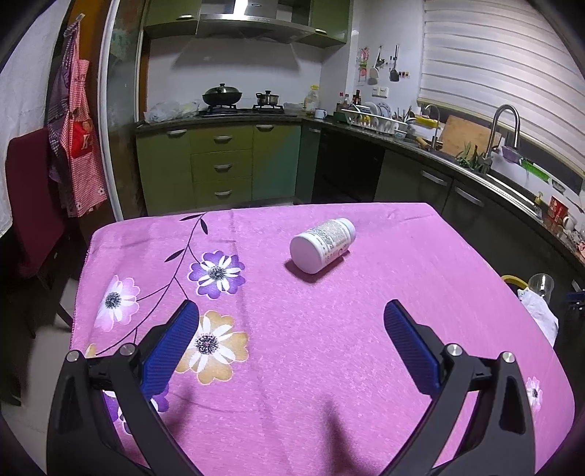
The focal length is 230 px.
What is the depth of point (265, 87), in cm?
181.0
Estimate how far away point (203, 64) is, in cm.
144.2
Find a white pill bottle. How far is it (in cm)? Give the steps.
Position in the image: (322, 244)
Edge pixels: (315, 227), (332, 261)
Apparent size = sqrt((332 - 315)**2 + (261 - 227)**2) = 38 px
Real size ~ 4.4 cm
Distance from the camera = focal length * real size / apparent size = 230 * 4.4 / 38 = 26.6 cm
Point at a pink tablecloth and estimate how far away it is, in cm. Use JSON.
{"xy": [365, 293], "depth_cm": 24.0}
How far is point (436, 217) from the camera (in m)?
0.400
